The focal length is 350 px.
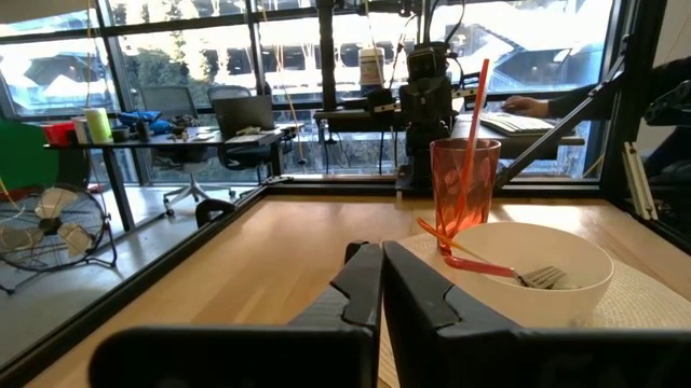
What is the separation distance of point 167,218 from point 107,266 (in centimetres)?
86.2

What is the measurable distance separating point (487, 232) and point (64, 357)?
49.5 cm

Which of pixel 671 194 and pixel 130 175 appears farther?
pixel 130 175

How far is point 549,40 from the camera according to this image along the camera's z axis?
2.701m

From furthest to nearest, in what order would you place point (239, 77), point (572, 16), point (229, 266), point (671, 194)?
point (239, 77)
point (572, 16)
point (671, 194)
point (229, 266)

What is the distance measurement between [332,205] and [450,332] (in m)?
0.697

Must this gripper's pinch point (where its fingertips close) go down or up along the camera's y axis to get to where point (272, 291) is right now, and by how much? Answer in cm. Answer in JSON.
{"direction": "down", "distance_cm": 10.2}

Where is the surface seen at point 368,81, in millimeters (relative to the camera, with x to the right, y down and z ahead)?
(77, -453, 1360)

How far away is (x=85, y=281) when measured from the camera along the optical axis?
209.1 cm

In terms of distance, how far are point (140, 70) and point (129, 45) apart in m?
0.248

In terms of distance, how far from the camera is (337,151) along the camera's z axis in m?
3.170

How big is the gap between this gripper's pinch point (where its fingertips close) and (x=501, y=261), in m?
0.397

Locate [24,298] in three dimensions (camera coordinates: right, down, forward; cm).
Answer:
(-183.7, 56.9, 196.2)

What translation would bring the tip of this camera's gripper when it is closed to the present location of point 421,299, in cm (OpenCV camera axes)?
(0.4, 0.1, -4.2)

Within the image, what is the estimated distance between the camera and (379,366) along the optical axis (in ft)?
1.035

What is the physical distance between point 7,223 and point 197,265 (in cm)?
243.9

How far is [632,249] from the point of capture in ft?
1.752

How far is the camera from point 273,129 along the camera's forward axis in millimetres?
2354

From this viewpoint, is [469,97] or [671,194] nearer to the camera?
[469,97]

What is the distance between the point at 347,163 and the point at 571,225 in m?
2.614

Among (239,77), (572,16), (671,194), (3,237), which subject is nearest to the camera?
(671,194)

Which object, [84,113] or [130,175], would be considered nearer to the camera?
[84,113]

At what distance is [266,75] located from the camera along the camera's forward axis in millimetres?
3272

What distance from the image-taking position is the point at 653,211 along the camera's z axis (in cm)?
64.1

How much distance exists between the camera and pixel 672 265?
484mm

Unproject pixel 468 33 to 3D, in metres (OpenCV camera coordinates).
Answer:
(0.956, -1.317, 2.794)

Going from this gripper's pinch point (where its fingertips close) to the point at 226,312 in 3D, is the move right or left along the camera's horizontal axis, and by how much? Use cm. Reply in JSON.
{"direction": "left", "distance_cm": 15.6}
